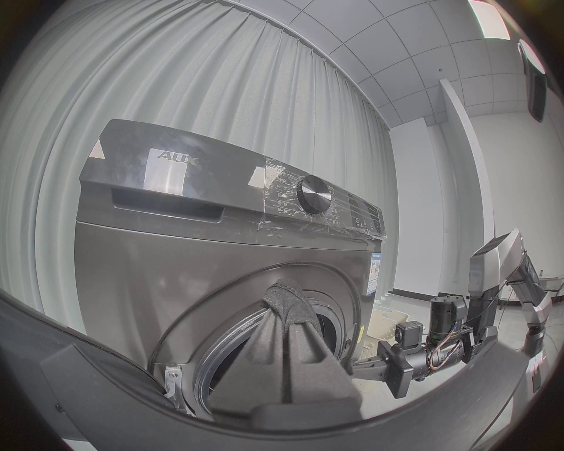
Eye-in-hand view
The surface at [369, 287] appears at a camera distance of 0.34 metres.
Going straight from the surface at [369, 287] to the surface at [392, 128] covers 3.33 metres.
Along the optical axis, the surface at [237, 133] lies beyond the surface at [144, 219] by 0.58 metres.
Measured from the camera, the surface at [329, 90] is 1.21 metres away.
